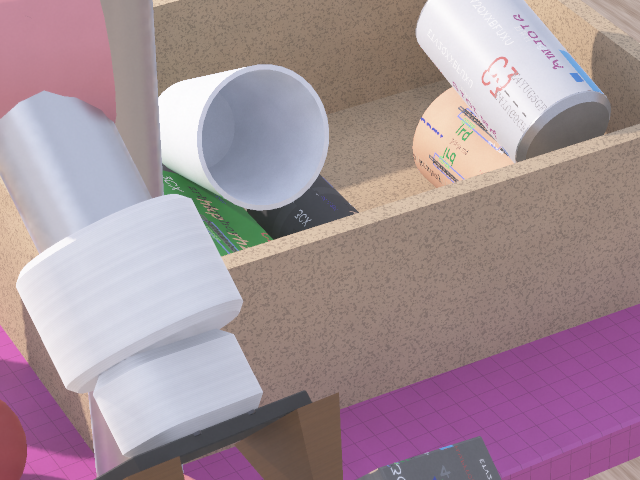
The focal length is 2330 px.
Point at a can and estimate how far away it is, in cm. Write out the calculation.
Position in the image: (513, 74)
Endpoints: (468, 105), (554, 36)
Size in pixels = sqrt((554 - 468)^2 + (105 - 36)^2) = 110 px
Actual size ≈ 6.5 cm
Distance from the camera = focal length * actual size / size in pixels = 2330 * 6.5 / 110 = 137.7 cm
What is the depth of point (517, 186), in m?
1.31
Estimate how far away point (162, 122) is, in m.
1.37
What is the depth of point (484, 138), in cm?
142.9
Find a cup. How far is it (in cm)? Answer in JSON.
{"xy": [246, 134], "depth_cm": 140.7}
